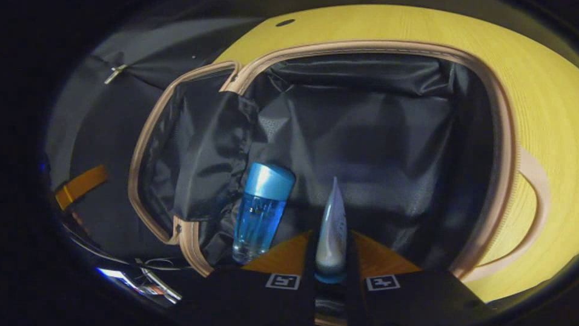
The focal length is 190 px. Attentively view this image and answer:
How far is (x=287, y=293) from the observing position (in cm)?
5.8

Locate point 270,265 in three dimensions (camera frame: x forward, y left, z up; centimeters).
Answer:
(8.6, 1.4, -6.3)

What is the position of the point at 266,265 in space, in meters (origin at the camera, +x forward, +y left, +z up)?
(0.086, 0.016, -0.063)

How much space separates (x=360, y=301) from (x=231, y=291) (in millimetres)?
57

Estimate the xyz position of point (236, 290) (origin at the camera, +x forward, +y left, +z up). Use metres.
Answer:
(0.058, 0.029, -0.062)

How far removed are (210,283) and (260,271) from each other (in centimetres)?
3.0

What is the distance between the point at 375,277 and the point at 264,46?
0.517m

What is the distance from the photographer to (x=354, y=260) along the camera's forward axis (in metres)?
0.088

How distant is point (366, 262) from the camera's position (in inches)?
3.31

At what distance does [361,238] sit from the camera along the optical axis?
0.118m

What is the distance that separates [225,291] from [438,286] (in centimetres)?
9.7

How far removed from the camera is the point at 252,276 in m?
0.072

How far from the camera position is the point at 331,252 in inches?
3.87

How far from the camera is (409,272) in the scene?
63mm

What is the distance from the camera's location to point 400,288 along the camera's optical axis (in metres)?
0.049

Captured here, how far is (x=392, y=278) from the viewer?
0.059 metres
